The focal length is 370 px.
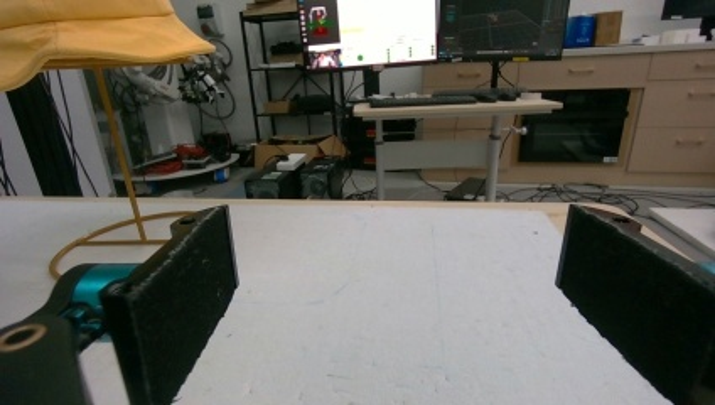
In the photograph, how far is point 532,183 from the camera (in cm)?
251.1

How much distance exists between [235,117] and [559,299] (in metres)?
3.484

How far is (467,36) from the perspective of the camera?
1.671 meters

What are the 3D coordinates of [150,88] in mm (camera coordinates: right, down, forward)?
(-1427, -784, 2521)

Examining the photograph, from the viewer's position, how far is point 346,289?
28.7cm

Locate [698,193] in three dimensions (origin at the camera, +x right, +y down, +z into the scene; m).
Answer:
(2.095, -0.053, 2.232)

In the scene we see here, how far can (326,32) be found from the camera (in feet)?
5.400

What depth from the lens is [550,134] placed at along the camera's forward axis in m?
2.399

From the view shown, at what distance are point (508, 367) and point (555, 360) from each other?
0.094ft

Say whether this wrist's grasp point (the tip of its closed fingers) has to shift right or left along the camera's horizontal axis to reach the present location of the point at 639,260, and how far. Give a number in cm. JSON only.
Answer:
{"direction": "right", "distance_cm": 4.8}

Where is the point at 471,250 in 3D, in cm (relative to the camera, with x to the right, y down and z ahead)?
(10.5, 4.5, 33.8)

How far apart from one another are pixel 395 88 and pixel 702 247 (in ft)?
6.902

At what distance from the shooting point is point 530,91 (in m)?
2.290

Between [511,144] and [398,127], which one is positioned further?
[398,127]

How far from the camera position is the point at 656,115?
2.180 m

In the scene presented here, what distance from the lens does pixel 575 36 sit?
220.0cm

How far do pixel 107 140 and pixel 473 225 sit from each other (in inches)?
115.48

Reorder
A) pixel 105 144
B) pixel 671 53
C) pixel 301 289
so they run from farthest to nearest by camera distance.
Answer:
pixel 105 144, pixel 671 53, pixel 301 289

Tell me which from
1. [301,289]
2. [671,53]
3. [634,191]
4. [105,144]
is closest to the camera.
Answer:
[301,289]

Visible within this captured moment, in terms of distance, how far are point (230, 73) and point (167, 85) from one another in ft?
2.515

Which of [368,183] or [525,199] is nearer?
[525,199]

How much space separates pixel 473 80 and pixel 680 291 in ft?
8.257

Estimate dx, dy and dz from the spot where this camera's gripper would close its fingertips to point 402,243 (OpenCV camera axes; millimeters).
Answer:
(35, 34, 244)

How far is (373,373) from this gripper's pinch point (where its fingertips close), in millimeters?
131

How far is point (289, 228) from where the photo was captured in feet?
1.323

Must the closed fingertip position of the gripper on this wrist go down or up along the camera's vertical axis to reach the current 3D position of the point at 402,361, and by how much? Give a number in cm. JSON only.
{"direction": "down", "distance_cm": 8.7}

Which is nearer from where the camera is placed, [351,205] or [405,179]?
[351,205]
